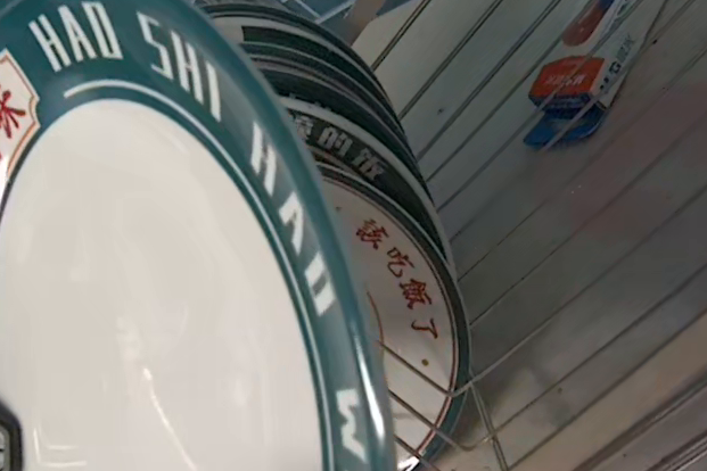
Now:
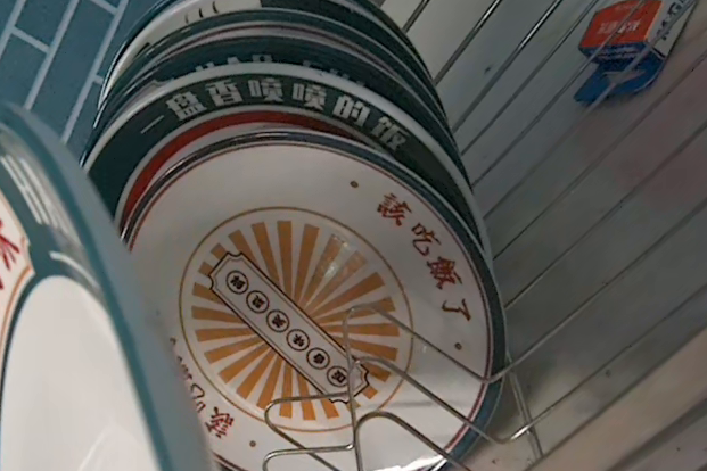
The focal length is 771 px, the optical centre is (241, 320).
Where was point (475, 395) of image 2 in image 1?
[441, 405]
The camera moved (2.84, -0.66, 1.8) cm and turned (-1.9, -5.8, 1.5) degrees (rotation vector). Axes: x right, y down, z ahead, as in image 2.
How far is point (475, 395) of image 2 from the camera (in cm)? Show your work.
Match in image 1: (441, 405)
Lens distortion: small
Corrected for the turn = (441, 405) rotated by (1.9, 5.8, -1.5) degrees = (528, 375)
Parallax in x = 528 − 475 = 53 px
Pixels from centre = 528 − 241 = 287 px
Depth = (focal length × move right − pixels from centre × move ahead) ÷ parallax = (771 × 2.84 − 287 × 1.8) ÷ 53 = (2189.64 − 516.6) ÷ 53 = 1673.04 ÷ 53 = 31.6 cm
